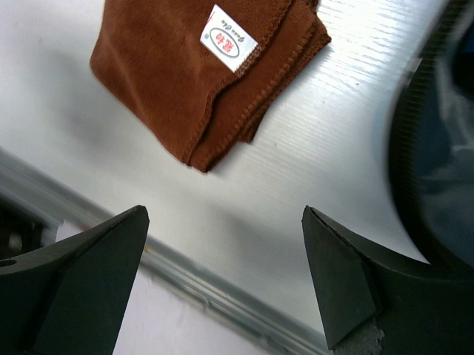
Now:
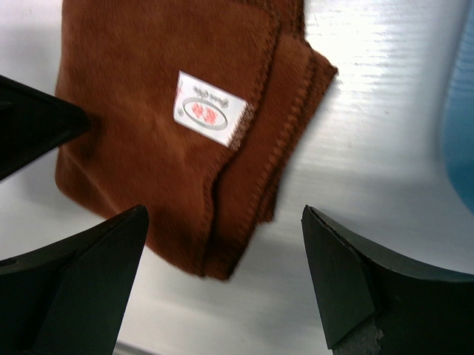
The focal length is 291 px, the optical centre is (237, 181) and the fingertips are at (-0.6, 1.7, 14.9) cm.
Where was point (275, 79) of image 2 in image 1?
[282, 31]
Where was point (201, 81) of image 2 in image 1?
[229, 16]
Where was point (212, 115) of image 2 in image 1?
[229, 44]
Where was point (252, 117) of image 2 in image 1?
[258, 55]
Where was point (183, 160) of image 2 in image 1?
[198, 74]
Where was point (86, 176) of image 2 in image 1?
[118, 65]
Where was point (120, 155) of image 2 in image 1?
[150, 56]
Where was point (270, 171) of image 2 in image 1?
[259, 101]
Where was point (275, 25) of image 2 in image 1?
out of view
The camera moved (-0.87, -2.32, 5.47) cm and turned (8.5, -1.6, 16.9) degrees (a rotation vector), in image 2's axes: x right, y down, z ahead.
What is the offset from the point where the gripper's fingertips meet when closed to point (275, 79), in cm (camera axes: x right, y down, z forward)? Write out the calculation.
In image 1: (282, 31)
Lens distortion: small
Corrected for the turn = (282, 31) rotated by (-8.5, 1.6, -16.9) degrees = (250, 74)
Shift in x = 250 - 275 = -25 px
Pixels from centre = 250 - 237 = 13 px
Depth = (focal length * move right - pixels from centre * move ahead) / shift = (291 * (-0.87) - 13 * 5.47) / (-25) = (-253.17 - 71.11) / (-25) = -324.28 / (-25) = 13.0 cm
Right of the camera = (x - centre x) * depth / focal length = (275 - 237) * 13.0 / 291 = 1.7 cm
Down from the camera = (y - centre y) * depth / focal length = (79 - 181) * 13.0 / 291 = -4.6 cm
Offset = (right, down, depth) - fingertips = (1.7, -4.6, 13.0) - (-0.6, 1.7, 14.9) = (2.3, -6.3, -1.9) cm
Between the fingers? no
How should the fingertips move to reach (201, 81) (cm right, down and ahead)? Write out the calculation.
In image 1: (229, 16)
Lens distortion: small
Corrected for the turn = (229, 16) rotated by (-8.5, 1.6, -16.9) degrees = (199, 76)
Shift in y = 76 - 81 = -5 px, too small to triangulate
Depth ~ 14.5 cm
Right of the camera = (x - centre x) * depth / focal length = (201 - 237) * 14.5 / 291 = -1.8 cm
Down from the camera = (y - centre y) * depth / focal length = (81 - 181) * 14.5 / 291 = -5.0 cm
Offset = (right, down, depth) - fingertips = (-1.8, -5.0, 14.5) - (-0.6, 1.7, 14.9) = (-1.2, -6.7, -0.4) cm
Between the fingers? no
